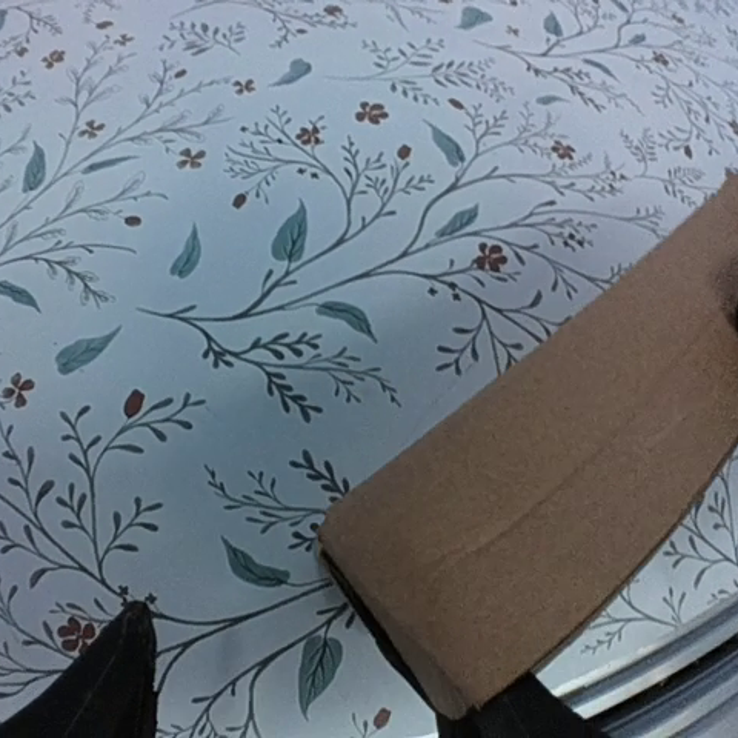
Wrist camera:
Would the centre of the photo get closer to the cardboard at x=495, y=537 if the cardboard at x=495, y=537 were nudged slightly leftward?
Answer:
yes
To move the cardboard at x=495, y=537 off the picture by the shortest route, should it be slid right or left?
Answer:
right
